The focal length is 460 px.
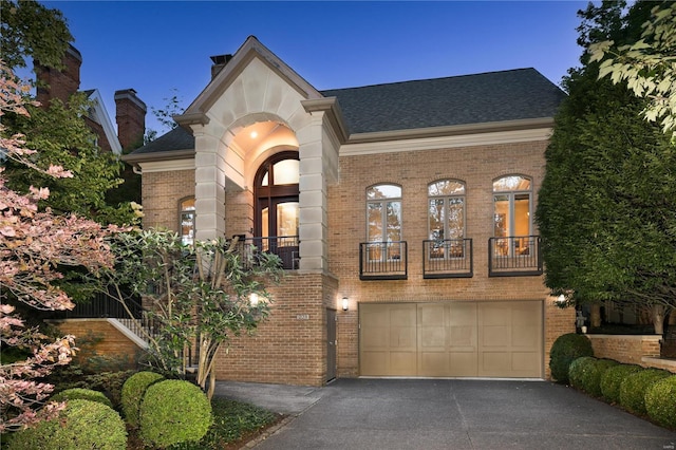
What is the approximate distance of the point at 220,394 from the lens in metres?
9.82

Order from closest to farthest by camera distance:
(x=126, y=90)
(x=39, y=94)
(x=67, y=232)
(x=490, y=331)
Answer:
(x=67, y=232) < (x=490, y=331) < (x=39, y=94) < (x=126, y=90)

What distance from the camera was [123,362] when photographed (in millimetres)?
9000

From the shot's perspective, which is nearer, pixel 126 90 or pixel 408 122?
pixel 408 122

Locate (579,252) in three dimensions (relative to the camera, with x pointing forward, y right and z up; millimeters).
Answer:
(9508, 5025, -583)

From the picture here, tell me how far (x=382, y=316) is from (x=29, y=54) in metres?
11.1

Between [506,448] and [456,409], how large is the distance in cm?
261

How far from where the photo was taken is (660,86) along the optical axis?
373 cm

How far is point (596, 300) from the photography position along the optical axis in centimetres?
1106

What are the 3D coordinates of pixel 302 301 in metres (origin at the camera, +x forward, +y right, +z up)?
(11.73, -0.91, -1.97)

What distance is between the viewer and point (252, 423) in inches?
287

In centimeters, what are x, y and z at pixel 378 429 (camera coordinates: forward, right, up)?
(737, 66, -330)

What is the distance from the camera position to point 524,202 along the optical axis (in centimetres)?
1355

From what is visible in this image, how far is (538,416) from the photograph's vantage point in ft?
27.0

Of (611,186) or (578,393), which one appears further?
(578,393)

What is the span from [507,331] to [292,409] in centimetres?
752

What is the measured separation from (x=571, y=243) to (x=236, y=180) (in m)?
9.42

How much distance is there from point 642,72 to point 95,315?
12830mm

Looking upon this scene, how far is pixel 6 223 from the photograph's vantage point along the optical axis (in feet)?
10.5

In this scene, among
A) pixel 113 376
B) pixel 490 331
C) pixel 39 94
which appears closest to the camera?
pixel 113 376

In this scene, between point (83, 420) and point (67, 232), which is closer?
point (67, 232)

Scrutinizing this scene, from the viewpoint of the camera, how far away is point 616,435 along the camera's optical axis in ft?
22.7

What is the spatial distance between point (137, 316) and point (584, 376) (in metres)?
12.0
